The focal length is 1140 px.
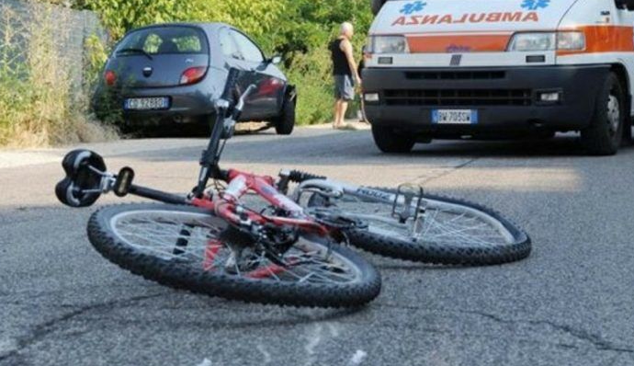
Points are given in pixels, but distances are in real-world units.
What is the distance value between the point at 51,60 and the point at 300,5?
15706 millimetres

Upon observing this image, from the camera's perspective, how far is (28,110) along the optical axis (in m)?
12.9

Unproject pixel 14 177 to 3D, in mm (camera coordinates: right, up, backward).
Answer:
(-2438, 48, -9162)

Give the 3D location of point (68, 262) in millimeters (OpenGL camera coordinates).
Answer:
(-1075, -344, -4921)

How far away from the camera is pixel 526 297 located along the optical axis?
4.29m

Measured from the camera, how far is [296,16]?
28467 mm

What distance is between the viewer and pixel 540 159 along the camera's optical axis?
10627 millimetres

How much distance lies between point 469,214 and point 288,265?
1.43 meters

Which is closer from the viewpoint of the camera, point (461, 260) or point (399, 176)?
point (461, 260)

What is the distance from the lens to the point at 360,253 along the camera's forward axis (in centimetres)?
479

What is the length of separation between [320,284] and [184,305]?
1.71 feet

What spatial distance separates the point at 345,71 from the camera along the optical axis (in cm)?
1925

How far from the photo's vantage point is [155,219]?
3925mm

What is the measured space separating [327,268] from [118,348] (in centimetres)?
85

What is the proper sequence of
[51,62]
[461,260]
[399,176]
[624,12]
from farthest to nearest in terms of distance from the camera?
[51,62]
[624,12]
[399,176]
[461,260]

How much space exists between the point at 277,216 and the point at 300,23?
24.5 m

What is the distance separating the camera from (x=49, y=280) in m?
4.51

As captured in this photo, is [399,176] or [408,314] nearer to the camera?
[408,314]

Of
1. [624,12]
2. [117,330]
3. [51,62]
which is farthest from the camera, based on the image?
[51,62]

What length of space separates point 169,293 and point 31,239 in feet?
5.60

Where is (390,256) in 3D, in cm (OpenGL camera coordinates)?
(30, -30, -468)

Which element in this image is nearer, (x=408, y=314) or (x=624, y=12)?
(x=408, y=314)

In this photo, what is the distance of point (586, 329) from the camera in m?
3.80
